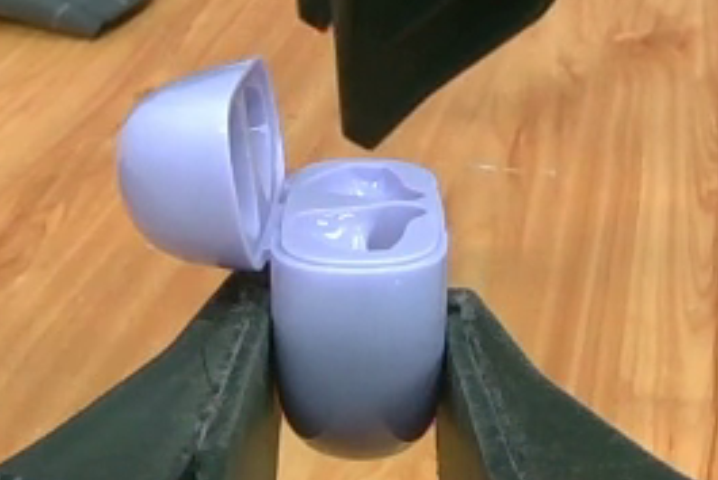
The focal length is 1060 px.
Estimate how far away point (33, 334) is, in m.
0.420
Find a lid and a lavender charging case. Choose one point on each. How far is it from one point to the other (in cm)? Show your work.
Lid: at (201, 142), depth ≈ 11.7 cm
Lavender charging case: at (345, 237), depth ≈ 11.8 cm
Difference across the image ≈ 1.9 cm
Depth difference = 11.8 − 11.7 = 0.1 cm
Total distance = √(difference across the image² + depth difference²) = √(1.9² + 0.1²) = 1.9 cm
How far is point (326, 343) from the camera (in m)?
0.114
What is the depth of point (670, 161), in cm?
48.6
